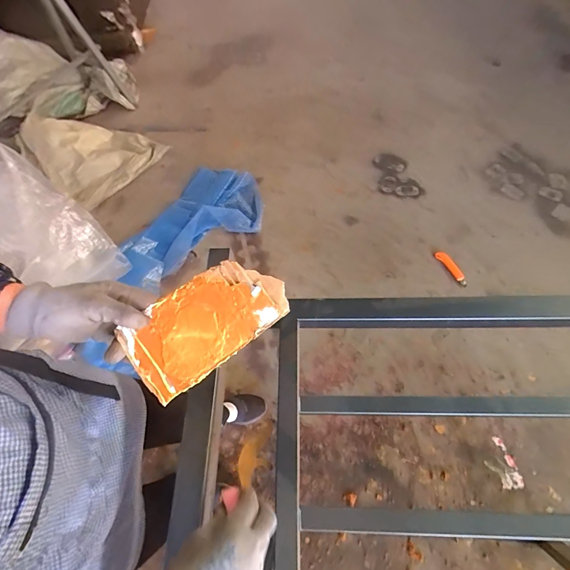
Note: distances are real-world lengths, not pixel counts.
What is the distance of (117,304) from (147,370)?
0.272 feet

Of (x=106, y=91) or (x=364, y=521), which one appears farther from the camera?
(x=106, y=91)

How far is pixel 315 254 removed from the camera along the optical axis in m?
1.547

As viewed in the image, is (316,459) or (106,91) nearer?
(316,459)

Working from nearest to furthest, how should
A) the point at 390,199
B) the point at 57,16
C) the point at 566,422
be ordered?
the point at 566,422 < the point at 390,199 < the point at 57,16

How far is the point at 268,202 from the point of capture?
171.6 centimetres

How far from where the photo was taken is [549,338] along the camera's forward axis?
115.0cm

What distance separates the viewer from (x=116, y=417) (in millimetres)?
540

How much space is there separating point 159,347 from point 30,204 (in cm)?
92.7

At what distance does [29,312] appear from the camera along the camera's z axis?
34.3cm

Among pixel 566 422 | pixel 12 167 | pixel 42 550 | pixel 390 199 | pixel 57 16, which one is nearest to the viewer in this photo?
pixel 42 550

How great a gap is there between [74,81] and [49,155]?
802 mm

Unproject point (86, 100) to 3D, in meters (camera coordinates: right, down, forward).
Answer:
(-1.307, -1.213, 2.187)

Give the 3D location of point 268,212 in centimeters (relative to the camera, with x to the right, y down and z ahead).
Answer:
(-8.3, -35.6, 163.3)

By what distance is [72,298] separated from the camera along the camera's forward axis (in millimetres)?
349

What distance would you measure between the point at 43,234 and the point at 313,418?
1.084 meters

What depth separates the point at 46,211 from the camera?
97.5 centimetres

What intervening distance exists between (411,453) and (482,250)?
0.982 m

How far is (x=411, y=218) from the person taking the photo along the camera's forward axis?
5.175 ft

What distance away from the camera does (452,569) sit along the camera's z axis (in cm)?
96.9

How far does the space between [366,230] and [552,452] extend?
3.502 ft

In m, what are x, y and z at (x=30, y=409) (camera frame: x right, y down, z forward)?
(-0.263, 0.129, 0.344)

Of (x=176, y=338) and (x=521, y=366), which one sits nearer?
(x=176, y=338)
